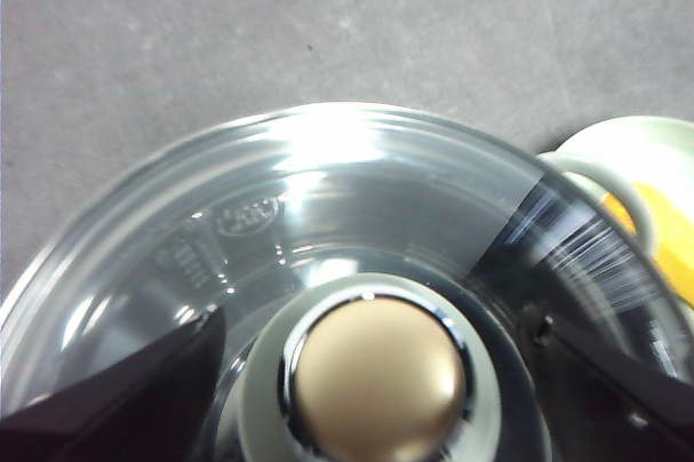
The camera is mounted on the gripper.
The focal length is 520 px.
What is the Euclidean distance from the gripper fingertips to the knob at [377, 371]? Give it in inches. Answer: Roughly 0.6 inches.
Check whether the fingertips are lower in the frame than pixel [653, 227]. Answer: Yes.
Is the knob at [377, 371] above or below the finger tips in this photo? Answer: Below.
